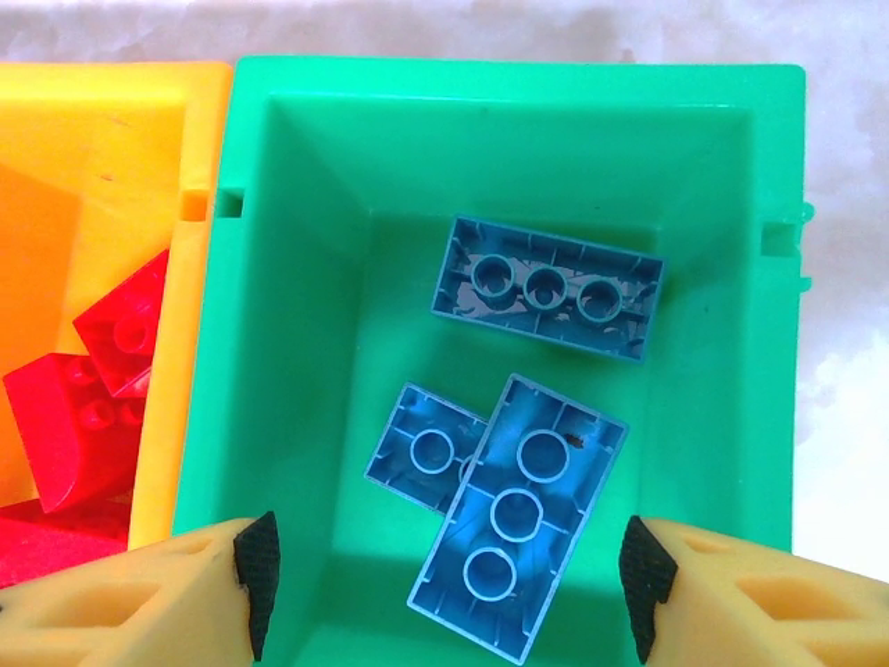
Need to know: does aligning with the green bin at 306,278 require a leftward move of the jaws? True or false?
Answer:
True.
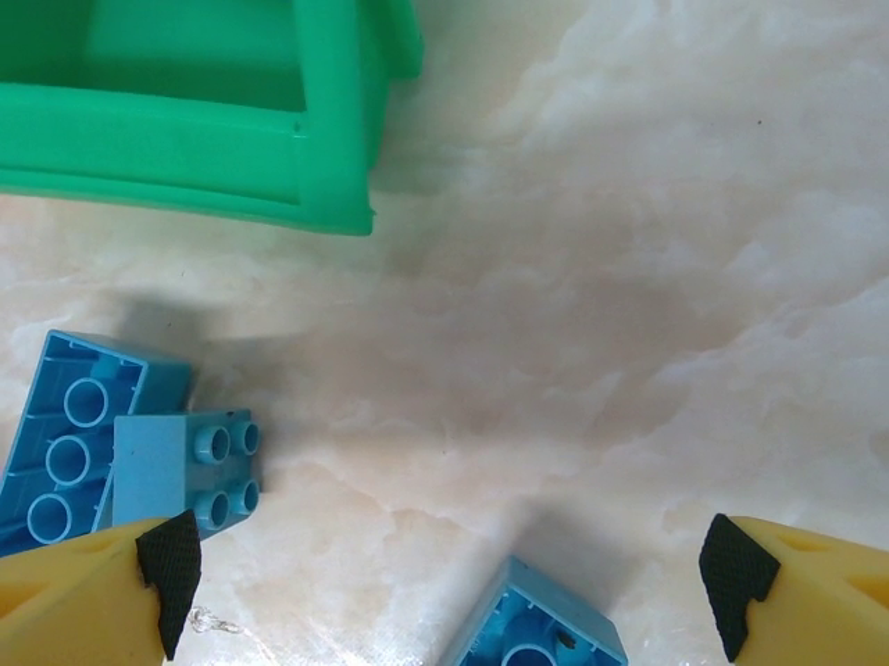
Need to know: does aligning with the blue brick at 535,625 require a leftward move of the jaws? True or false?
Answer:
False.
